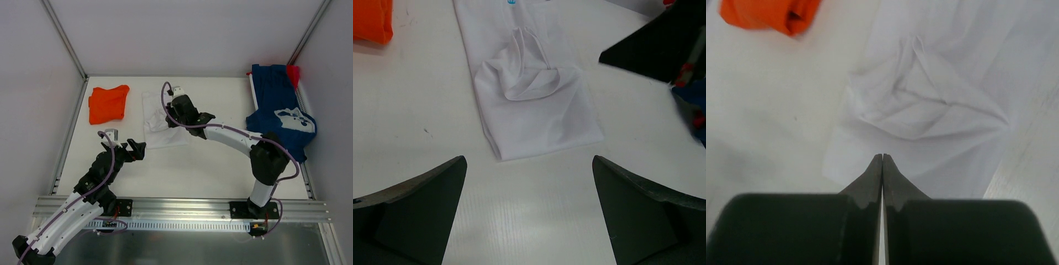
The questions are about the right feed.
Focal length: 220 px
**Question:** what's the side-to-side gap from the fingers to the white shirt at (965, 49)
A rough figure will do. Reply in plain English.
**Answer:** Relative to the jaws, the side-to-side position of the white shirt at (965, 49) is 11 cm right.

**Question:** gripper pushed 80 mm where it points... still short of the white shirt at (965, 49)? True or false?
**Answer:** true

